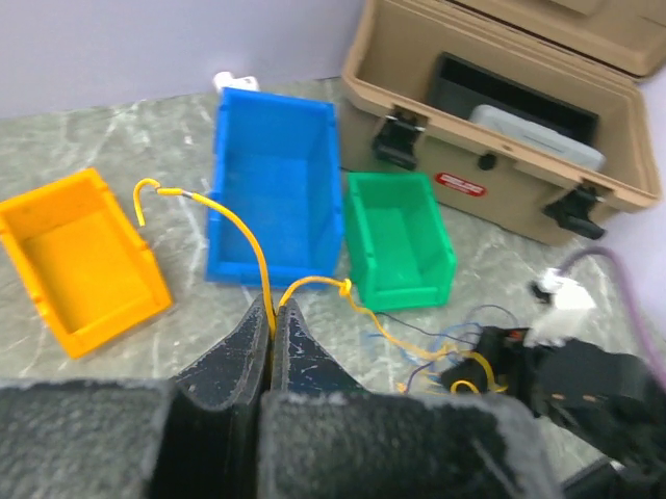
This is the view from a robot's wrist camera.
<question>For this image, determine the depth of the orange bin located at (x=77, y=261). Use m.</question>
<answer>approximately 0.543 m</answer>
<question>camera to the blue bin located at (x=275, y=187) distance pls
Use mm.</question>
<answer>approximately 656 mm</answer>
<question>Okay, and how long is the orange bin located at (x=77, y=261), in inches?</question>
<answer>approximately 7.3 in</answer>
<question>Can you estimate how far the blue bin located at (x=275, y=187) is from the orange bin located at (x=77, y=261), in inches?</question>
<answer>approximately 11.1 in</answer>
